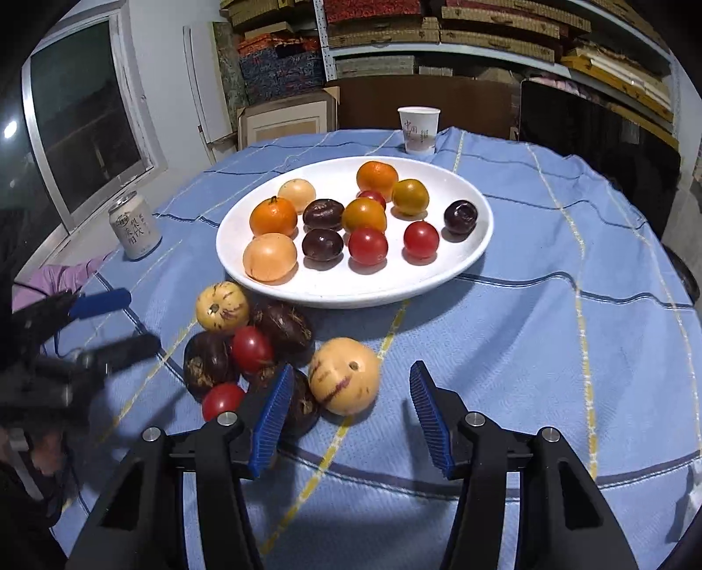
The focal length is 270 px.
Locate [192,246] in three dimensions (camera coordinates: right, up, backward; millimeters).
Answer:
(-197, 64, -287)

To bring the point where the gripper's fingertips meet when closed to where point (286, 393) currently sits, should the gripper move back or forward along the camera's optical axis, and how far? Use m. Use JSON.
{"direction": "back", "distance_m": 0.023}

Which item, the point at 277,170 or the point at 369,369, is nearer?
the point at 369,369

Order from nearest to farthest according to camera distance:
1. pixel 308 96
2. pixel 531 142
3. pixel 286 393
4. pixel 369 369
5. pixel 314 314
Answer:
1. pixel 286 393
2. pixel 369 369
3. pixel 314 314
4. pixel 531 142
5. pixel 308 96

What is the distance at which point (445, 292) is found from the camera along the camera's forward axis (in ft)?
0.643

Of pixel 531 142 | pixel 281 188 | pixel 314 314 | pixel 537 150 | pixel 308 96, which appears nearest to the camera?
pixel 314 314

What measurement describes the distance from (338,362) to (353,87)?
4.514 feet

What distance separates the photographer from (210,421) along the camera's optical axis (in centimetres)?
7.2

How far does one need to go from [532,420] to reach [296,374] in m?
0.140

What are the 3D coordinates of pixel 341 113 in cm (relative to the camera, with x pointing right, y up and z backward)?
(-5.9, 92.4, -111.6)

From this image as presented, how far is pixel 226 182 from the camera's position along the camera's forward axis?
433mm

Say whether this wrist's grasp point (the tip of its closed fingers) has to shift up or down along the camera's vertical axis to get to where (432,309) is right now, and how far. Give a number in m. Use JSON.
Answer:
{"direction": "up", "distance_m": 0.029}

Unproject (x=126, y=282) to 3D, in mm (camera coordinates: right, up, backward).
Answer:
(-306, 22, -269)

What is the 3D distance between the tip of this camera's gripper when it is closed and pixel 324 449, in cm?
4.8

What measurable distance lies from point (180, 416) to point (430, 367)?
0.171 metres

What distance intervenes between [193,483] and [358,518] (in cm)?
10.0

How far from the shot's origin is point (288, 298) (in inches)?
6.17

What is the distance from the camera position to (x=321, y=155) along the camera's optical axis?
455mm

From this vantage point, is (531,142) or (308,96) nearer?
(531,142)

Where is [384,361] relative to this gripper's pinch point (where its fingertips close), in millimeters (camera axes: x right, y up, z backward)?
(18, -3, -35)

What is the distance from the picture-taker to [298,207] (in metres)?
0.277

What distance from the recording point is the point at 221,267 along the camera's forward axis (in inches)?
9.88

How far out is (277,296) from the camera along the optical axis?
0.519 ft

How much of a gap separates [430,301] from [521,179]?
0.309 m

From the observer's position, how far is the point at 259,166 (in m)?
0.472

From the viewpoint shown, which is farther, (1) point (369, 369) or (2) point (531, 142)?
(2) point (531, 142)

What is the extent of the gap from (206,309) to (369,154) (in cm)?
40.2
